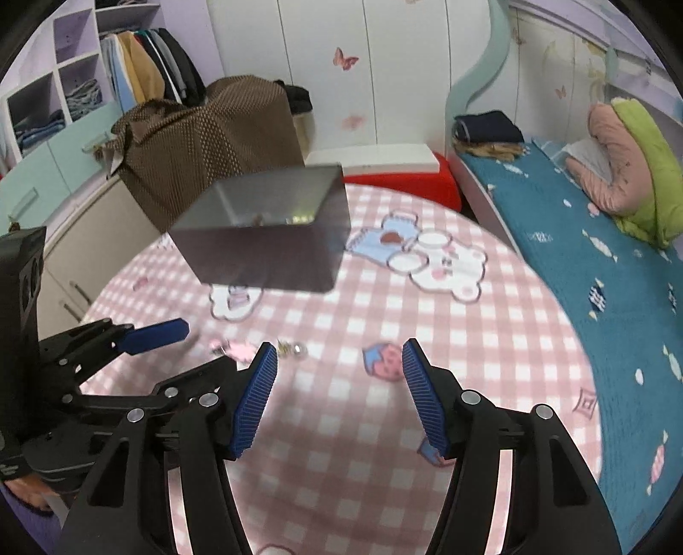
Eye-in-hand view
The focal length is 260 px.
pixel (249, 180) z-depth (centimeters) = 25
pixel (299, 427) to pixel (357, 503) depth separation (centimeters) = 4
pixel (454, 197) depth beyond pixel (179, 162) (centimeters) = 46
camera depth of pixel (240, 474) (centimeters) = 12
